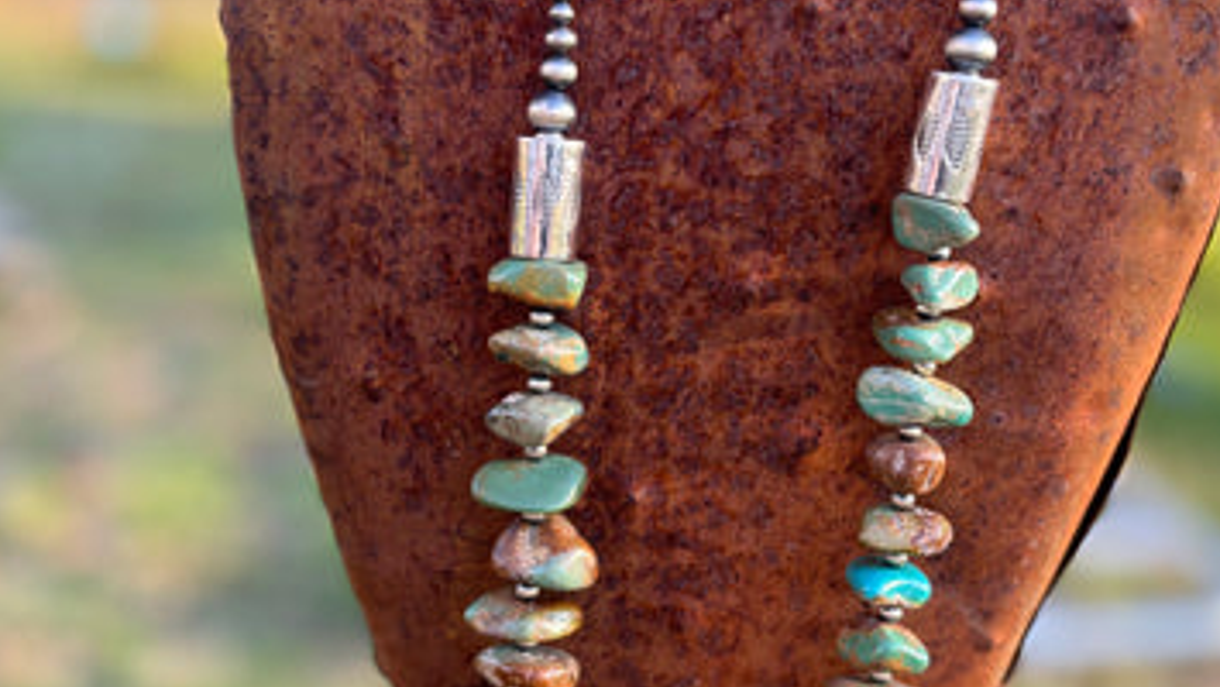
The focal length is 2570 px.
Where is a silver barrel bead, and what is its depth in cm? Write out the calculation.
Pixel: (950, 135)
Endpoints: (933, 197), (967, 73)
Size in pixels = √((967 - 933)² + (197 - 73)²) = 129 px
Physical size ≈ 1.7 cm
Depth = focal length × physical size / size in pixels = 2570 × 1.7 / 129 = 33.9 cm
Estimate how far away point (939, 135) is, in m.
0.337
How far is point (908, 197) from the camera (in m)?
0.339
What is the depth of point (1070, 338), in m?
0.357
